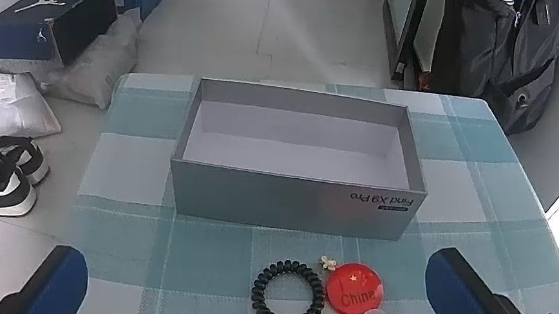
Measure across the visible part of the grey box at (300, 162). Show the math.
True size ≈ 11.6 cm
Edges: (291, 229), (310, 91)
Size in the image = sqrt((310 - 291)^2 + (229 - 91)^2) = 139 px
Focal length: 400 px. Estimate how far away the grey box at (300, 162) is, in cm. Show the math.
Distance from the camera = focal length * true size / size in the image = 400 * 11.6 / 139 = 33.4 cm
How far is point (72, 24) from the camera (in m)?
0.912
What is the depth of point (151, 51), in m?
1.239
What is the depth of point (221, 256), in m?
0.280
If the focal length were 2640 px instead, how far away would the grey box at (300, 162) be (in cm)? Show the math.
Distance from the camera = focal length * true size / size in the image = 2640 * 11.6 / 139 = 220.3 cm
